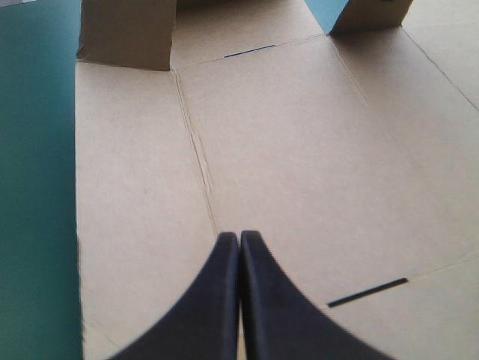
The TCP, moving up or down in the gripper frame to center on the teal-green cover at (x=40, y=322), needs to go 119 millimeters down.
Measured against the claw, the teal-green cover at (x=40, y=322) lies left.
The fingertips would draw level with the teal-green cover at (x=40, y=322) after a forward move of 97 millimeters.
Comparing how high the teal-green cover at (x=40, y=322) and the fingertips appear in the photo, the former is lower.
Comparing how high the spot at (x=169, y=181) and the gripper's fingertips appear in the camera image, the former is higher.
